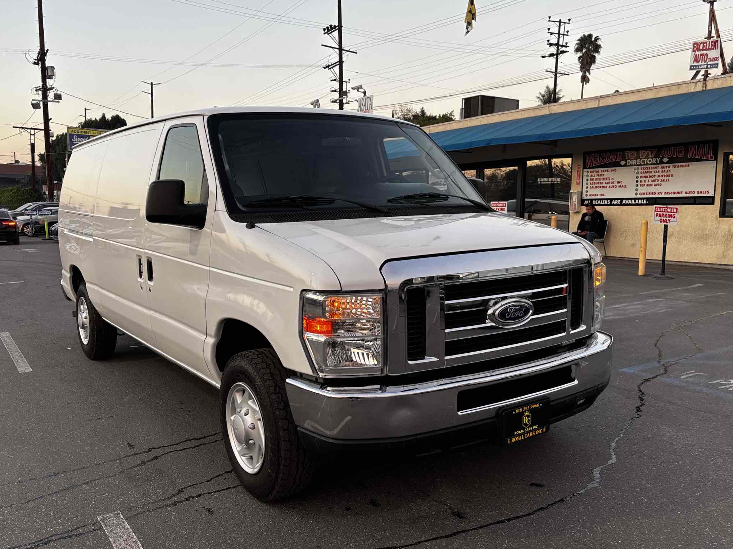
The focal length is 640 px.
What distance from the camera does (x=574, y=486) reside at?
3.65 m

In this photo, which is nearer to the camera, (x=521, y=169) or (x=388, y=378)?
(x=388, y=378)

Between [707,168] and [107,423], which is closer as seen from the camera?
[107,423]

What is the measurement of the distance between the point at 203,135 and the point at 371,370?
1984 mm

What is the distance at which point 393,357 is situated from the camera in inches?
114

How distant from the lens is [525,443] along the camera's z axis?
13.9 feet

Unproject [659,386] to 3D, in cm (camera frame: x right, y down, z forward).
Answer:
(253, 97, 565)

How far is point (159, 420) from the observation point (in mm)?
4695

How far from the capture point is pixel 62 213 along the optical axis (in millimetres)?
6974

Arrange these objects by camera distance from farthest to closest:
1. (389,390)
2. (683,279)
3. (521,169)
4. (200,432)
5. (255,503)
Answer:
(521,169) > (683,279) > (200,432) > (255,503) > (389,390)

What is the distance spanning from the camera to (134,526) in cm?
318

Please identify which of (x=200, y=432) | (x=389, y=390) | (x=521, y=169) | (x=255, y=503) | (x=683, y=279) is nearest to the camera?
(x=389, y=390)

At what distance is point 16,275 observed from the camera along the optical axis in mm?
14443

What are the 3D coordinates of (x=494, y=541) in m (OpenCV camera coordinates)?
(0.61, 1.27, 3.06)

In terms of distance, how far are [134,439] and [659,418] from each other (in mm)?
3766

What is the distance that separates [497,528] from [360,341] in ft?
3.95

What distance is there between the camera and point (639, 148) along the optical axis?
52.5 feet

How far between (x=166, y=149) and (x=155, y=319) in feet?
3.94

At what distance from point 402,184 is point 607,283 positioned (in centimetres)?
887

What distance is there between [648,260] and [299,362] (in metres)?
14.9

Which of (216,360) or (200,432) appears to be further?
(200,432)

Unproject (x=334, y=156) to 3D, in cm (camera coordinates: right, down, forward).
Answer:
(-21, -77, 421)

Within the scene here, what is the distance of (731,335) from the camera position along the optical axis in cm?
767
